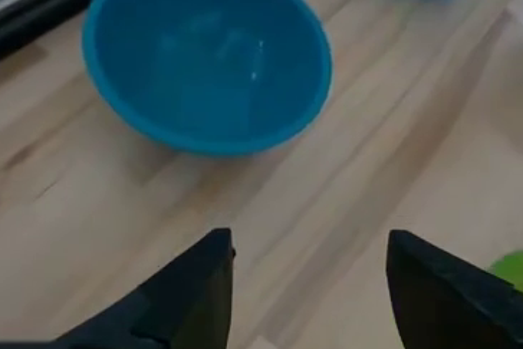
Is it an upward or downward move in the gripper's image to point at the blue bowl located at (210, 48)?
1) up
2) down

1

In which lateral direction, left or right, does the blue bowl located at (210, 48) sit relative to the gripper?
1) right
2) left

2

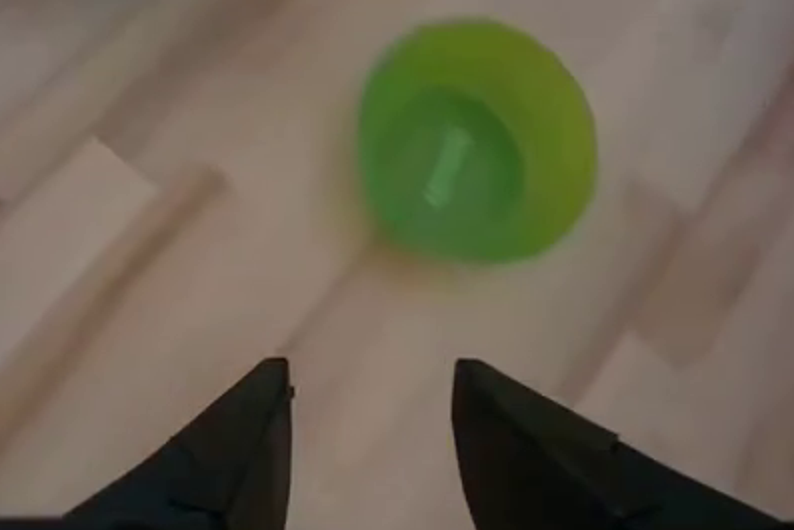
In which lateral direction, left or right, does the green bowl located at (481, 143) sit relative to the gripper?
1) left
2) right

2

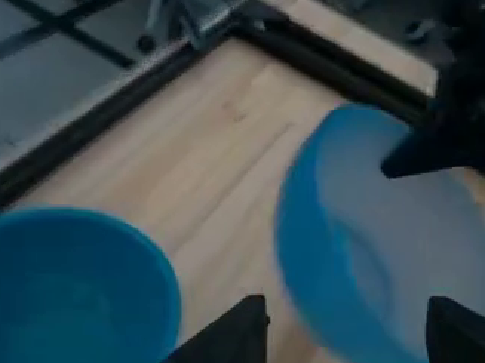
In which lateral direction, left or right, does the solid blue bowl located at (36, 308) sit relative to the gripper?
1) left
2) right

1

